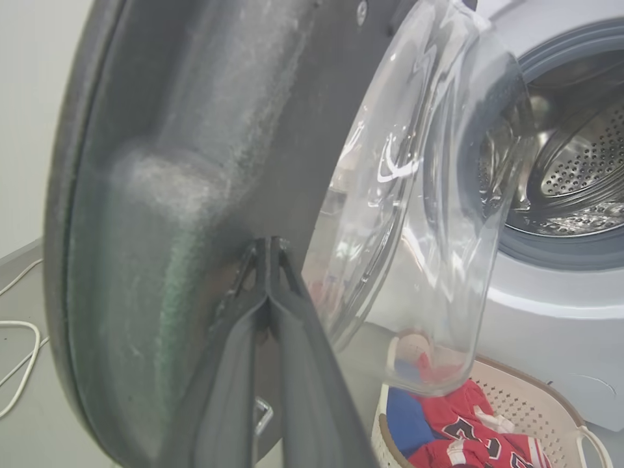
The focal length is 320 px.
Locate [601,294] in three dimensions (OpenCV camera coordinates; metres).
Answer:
(0.453, 0.094, 0.525)

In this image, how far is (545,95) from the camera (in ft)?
2.378

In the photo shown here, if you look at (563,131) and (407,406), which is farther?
(563,131)

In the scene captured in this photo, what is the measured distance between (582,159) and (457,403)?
62.6 centimetres

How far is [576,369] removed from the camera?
0.590 m

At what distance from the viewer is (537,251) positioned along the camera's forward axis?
53.1 cm

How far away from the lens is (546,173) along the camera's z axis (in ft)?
2.634

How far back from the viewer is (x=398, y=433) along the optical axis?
0.536 metres

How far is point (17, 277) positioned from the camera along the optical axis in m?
0.715

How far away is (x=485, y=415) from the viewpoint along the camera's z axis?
0.590m

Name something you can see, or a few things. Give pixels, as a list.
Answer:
- washing machine door (161,163)

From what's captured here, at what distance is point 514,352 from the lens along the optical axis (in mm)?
617

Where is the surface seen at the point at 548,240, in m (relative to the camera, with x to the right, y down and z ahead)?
(0.380, 0.010, 0.539)

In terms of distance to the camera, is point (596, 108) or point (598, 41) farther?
point (596, 108)

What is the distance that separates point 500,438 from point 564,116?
677 millimetres

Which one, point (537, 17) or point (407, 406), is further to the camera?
point (407, 406)

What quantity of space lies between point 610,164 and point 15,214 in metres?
1.337

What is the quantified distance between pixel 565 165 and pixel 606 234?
1.120 ft
